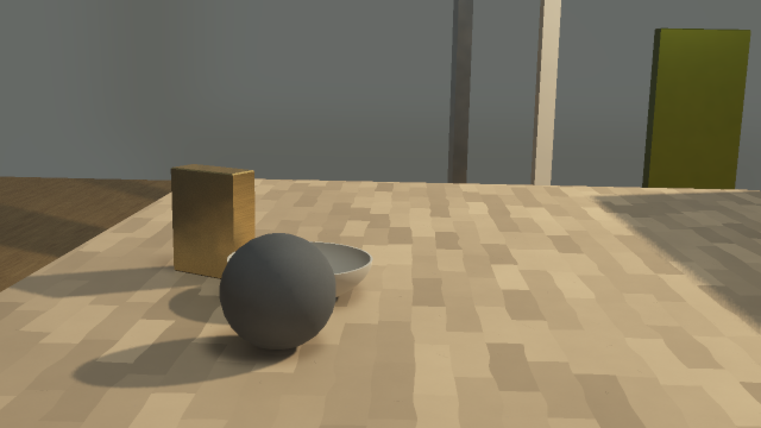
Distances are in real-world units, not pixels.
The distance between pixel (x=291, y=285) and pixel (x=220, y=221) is 0.155 m.
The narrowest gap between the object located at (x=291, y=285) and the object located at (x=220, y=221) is 0.092 m.
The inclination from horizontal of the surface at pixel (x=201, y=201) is 90 deg.
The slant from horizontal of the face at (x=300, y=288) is 73 deg.
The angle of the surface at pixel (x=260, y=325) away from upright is 18 deg.
